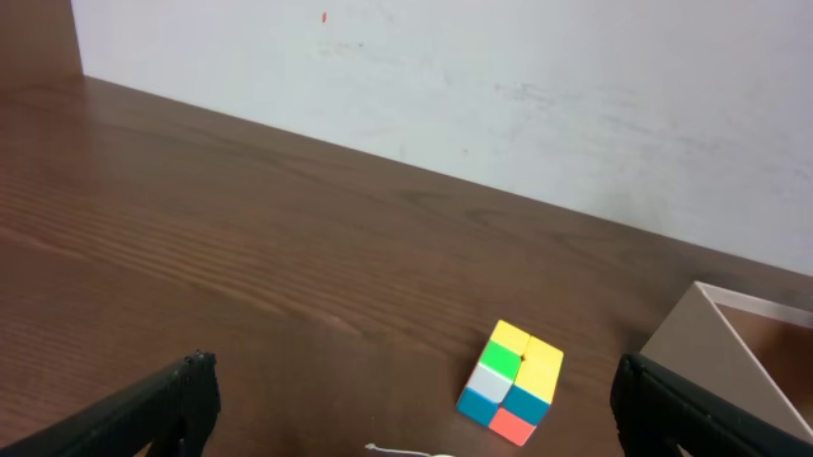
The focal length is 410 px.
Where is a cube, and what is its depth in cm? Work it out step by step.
Location: (506, 397)
Opposite edges: (492, 427), (537, 338)
Size in pixels = sqrt((537 - 492)^2 + (427 - 338)^2) = 100 px
Actual size: about 6.7 cm
Distance = focal length * actual size / size in pixels = 410 * 6.7 / 100 = 27.5 cm
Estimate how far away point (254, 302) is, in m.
0.325
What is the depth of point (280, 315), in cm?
32.0
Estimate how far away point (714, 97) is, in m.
0.518
